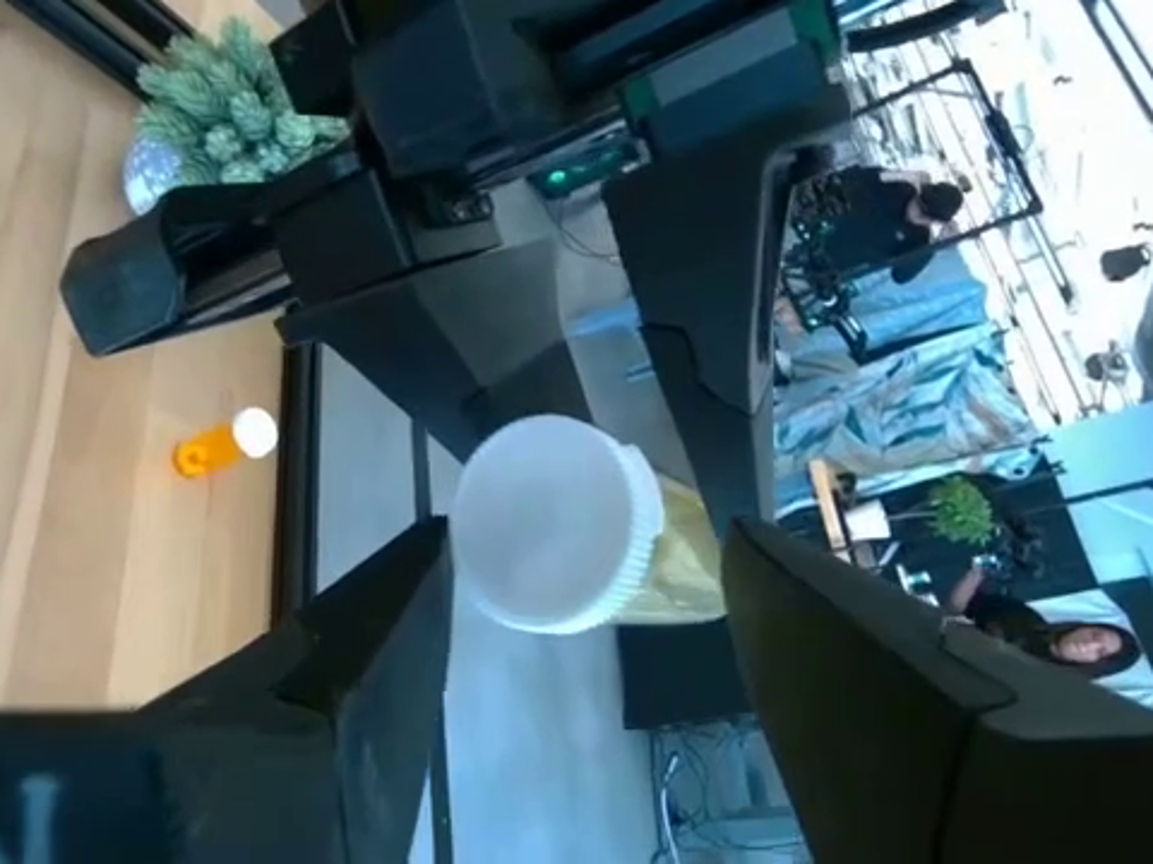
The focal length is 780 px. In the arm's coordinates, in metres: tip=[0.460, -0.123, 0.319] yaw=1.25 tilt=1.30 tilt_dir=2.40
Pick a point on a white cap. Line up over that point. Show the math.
White cap: at (553, 522)
Spot straight below the gripper: (574, 557)
Error right in the picture ~ -0.011 m
Error up in the picture ~ -0.002 m
Picture right, in the arm's axes = (cos(yaw), sin(yaw)) = (cos(1.25), sin(1.25)) = (0.315, 0.949)
Picture up, in the arm's axes = (-sin(yaw), cos(yaw)) = (-0.949, 0.315)
Move = error right * picture right + error up * picture up = -0.011 * (0.315, 0.949) + (-0.002) * (-0.949, 0.315) = (-0.002, -0.011) m
Goal = tip + move = (0.460, -0.123) + (-0.002, -0.011) = (0.458, -0.134) m
Length of the move = sqrt((-0.002)**2 + (-0.011)**2) = 0.011 m
Lined up before the move (within 0.02 m)? 0.011 < 0.02, so yes
